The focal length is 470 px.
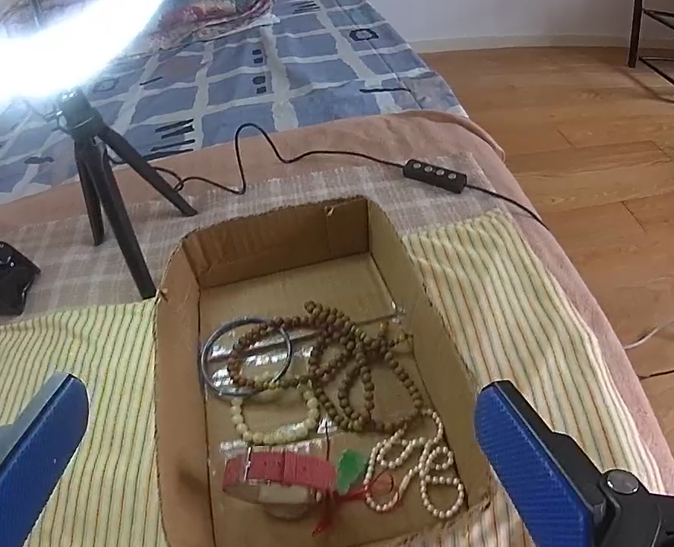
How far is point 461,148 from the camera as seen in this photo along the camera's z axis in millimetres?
535

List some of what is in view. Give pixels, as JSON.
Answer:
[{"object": "wooden bead strand", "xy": [350, 366]}]

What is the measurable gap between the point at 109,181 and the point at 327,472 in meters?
0.298

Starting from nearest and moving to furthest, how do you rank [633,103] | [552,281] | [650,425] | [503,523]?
1. [503,523]
2. [650,425]
3. [552,281]
4. [633,103]

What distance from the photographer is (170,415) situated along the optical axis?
0.265 meters

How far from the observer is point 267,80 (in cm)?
78.4

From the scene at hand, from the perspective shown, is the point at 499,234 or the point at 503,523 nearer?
the point at 503,523

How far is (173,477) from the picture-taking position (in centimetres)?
23.6

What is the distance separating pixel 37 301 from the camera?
1.365 feet

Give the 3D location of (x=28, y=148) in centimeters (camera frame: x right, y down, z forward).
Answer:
(-57.5, -23.1, 71.7)

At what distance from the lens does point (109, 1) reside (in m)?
0.265

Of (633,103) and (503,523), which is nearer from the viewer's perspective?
(503,523)

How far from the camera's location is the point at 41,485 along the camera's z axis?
0.244ft

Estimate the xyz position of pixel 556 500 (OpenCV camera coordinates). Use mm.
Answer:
(42, 42, 73)

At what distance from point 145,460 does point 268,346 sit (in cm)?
12.6

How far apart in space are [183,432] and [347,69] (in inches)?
27.63

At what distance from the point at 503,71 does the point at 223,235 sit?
56.62 inches

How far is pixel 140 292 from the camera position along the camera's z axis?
41.0 cm
